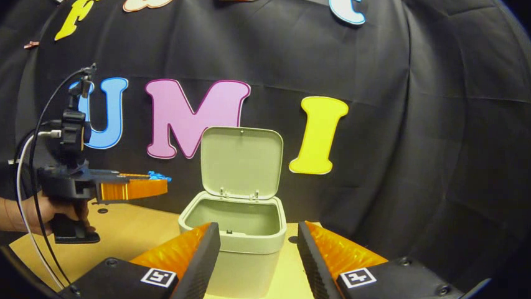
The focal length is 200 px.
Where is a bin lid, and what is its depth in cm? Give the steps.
Pixel: (241, 150)
Edge pixels: (200, 160), (281, 165)
Size in pixels = sqrt((281 - 200)^2 + (165 - 160)^2) = 81 px
Real size: about 19.4 cm
Depth = focal length * real size / size in pixels = 200 * 19.4 / 81 = 47.9 cm
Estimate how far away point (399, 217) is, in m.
0.553
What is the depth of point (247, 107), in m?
0.598
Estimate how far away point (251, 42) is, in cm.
55.5
